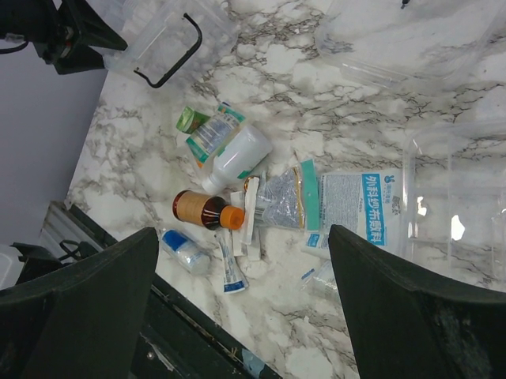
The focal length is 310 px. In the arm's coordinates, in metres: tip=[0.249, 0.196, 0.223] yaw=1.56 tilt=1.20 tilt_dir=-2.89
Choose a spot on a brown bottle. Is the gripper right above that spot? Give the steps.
Brown bottle: pixel (206, 211)
Going straight down, the gripper lands at: (364, 250)
Error right in the picture: about -0.178 m
Error up in the picture: about 0.054 m
Picture right, in the arm's axes = (cos(yaw), sin(yaw)) = (cos(1.56), sin(1.56)) = (0.011, 1.000)
Picture up, in the arm's axes = (-sin(yaw), cos(yaw)) = (-1.000, 0.011)
Move = error right * picture right + error up * picture up = -0.178 * (0.011, 1.000) + 0.054 * (-1.000, 0.011) = (-0.056, -0.177) m
New position = tip + move = (0.249, 0.196) + (-0.056, -0.177) = (0.193, 0.019) m
Distance to move = sqrt((-0.056)^2 + (-0.177)^2) = 0.186 m
Lined up (within 0.02 m)? 0.186 >= 0.02, so no
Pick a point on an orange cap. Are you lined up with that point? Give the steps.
Orange cap: pixel (232, 216)
Going straight down, the gripper lands at: (364, 250)
Error right in the picture: about -0.143 m
Error up in the picture: about 0.045 m
Picture right, in the arm's axes = (cos(yaw), sin(yaw)) = (cos(1.56), sin(1.56)) = (0.011, 1.000)
Picture up, in the arm's axes = (-sin(yaw), cos(yaw)) = (-1.000, 0.011)
Move = error right * picture right + error up * picture up = -0.143 * (0.011, 1.000) + 0.045 * (-1.000, 0.011) = (-0.047, -0.143) m
New position = tip + move = (0.249, 0.196) + (-0.047, -0.143) = (0.202, 0.053) m
Distance to move = sqrt((-0.047)^2 + (-0.143)^2) = 0.151 m
Lined up (within 0.02 m)? 0.151 >= 0.02, so no
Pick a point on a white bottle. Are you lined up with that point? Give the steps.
White bottle: pixel (250, 146)
Going straight down, the gripper lands at: (364, 250)
Error right in the picture: about -0.108 m
Error up in the picture: about 0.124 m
Picture right, in the arm's axes = (cos(yaw), sin(yaw)) = (cos(1.56), sin(1.56)) = (0.011, 1.000)
Picture up, in the arm's axes = (-sin(yaw), cos(yaw)) = (-1.000, 0.011)
Move = error right * picture right + error up * picture up = -0.108 * (0.011, 1.000) + 0.124 * (-1.000, 0.011) = (-0.125, -0.107) m
New position = tip + move = (0.249, 0.196) + (-0.125, -0.107) = (0.124, 0.089) m
Distance to move = sqrt((-0.125)^2 + (-0.107)^2) = 0.165 m
Lined up (within 0.02 m)? 0.165 >= 0.02, so no
